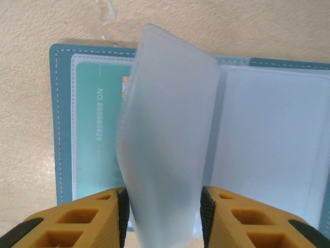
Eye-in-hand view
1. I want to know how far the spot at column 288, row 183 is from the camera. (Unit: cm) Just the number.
11.0
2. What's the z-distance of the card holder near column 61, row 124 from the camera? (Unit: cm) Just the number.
10.9
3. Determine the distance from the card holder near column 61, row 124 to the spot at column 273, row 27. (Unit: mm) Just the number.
122
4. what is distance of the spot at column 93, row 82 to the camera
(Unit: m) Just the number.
0.103
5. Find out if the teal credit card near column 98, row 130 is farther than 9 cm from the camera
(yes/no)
yes
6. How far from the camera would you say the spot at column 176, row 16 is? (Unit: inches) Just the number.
4.0
